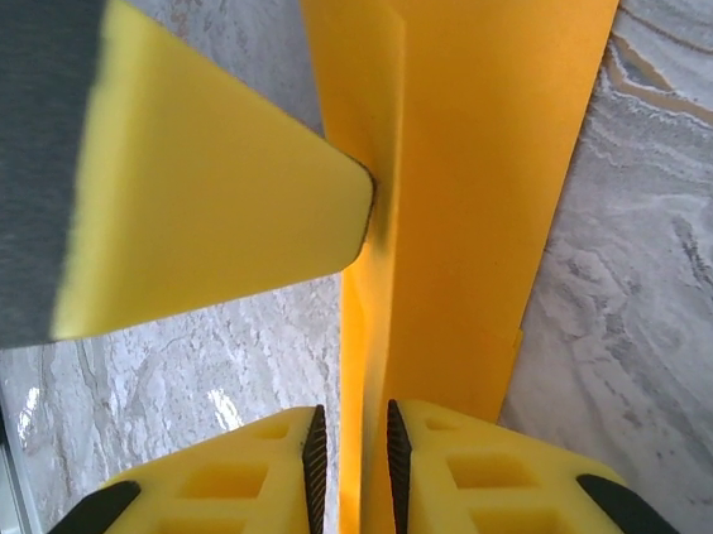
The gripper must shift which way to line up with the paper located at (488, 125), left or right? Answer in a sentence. Relative to the gripper, the paper located at (488, 125) is on the right.
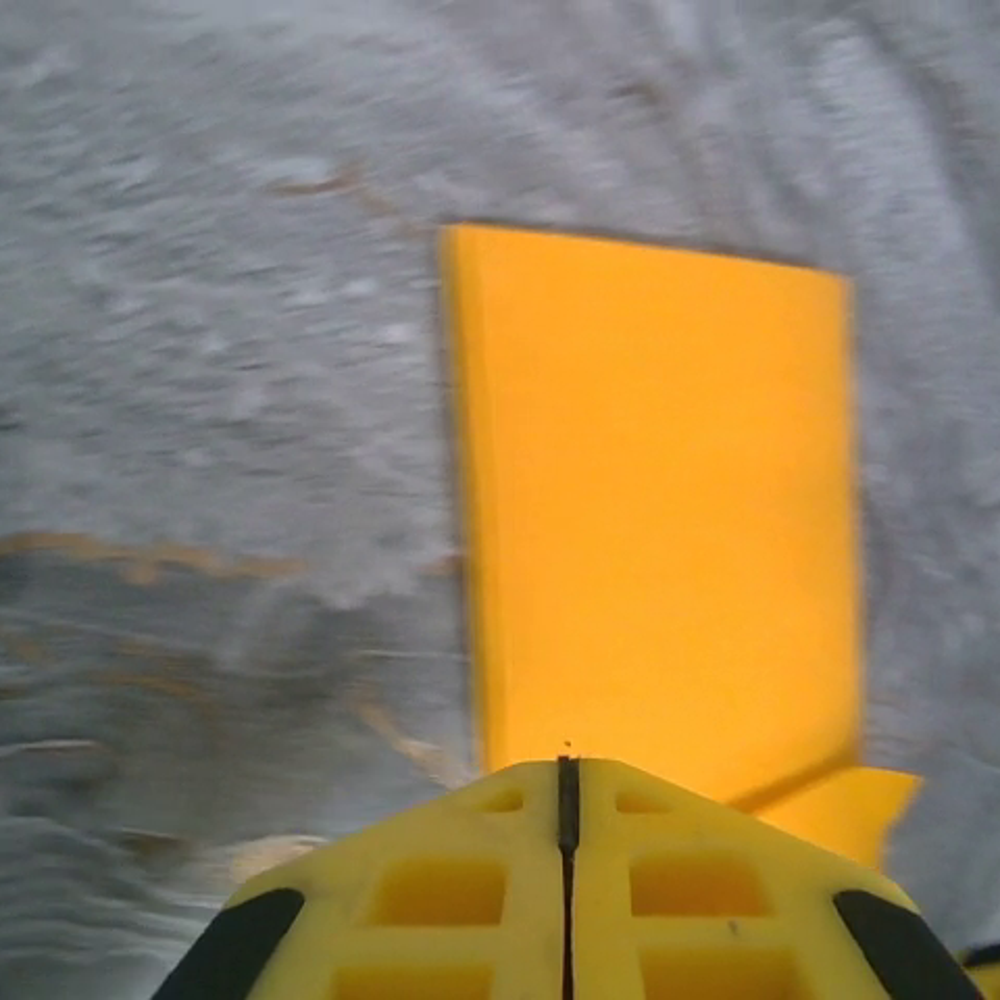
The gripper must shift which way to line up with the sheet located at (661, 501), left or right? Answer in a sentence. Relative to the gripper, the sheet located at (661, 501) is on the right.
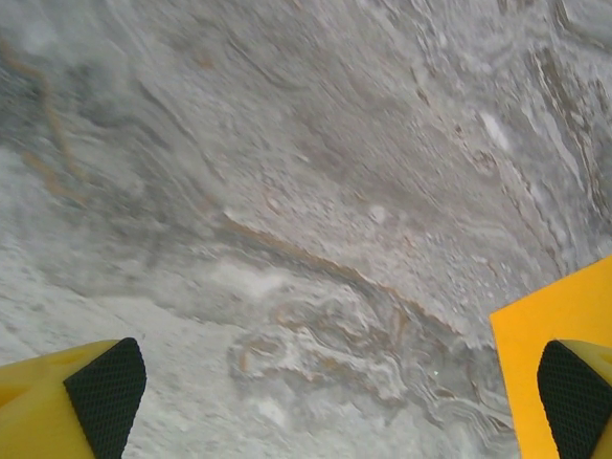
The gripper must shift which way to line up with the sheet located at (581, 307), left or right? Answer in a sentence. Relative to the gripper, the sheet located at (581, 307) is on the right.
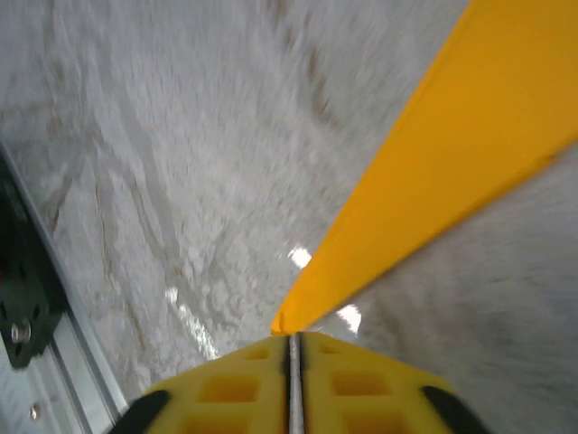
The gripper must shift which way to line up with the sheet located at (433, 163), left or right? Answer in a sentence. Relative to the gripper, the sheet located at (433, 163) is on the right.
